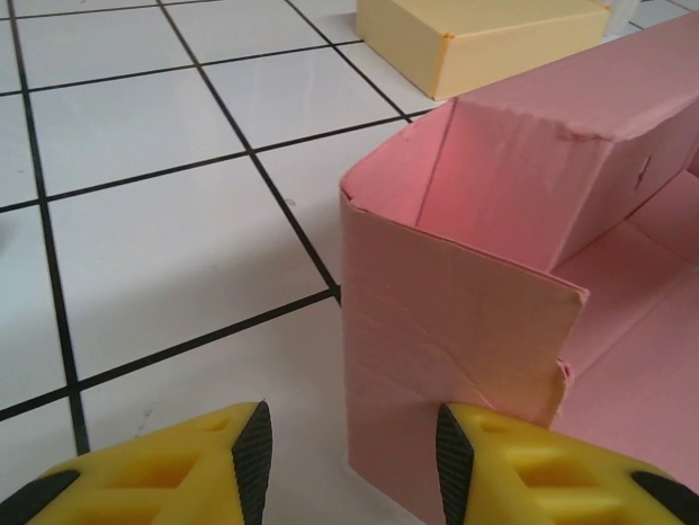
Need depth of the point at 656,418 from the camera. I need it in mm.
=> Somewhere near 159 millimetres.
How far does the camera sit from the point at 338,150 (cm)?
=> About 24.7 centimetres.
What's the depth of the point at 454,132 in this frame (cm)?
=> 9.8 centimetres or so.
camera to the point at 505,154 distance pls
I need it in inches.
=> About 3.7 inches.
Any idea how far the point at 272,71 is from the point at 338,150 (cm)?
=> roughly 9.3 centimetres
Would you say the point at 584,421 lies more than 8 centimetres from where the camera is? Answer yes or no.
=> Yes.
